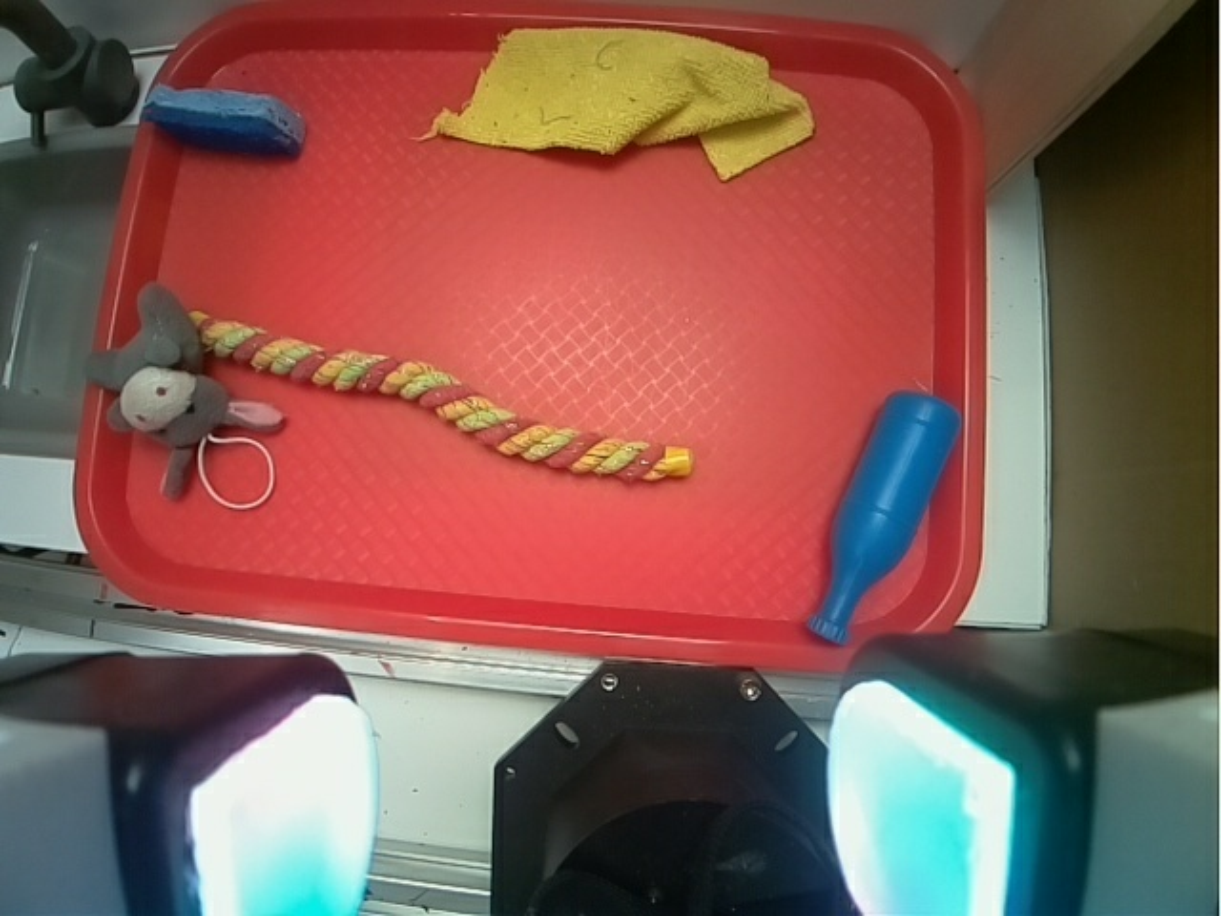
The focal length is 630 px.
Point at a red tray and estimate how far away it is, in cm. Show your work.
Pixel: (573, 594)
Opposite edges: (105, 288), (981, 359)
Apparent size = sqrt((981 - 105)^2 + (359 - 288)^2) = 879 px
Real size: about 41.7 cm
Distance from the camera = focal length * real size / apparent size = 630 * 41.7 / 879 = 29.9 cm
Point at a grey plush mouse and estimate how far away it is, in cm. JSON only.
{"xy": [168, 394], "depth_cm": 26.5}
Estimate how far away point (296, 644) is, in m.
0.29
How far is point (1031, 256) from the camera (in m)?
0.29
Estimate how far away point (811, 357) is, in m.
0.29
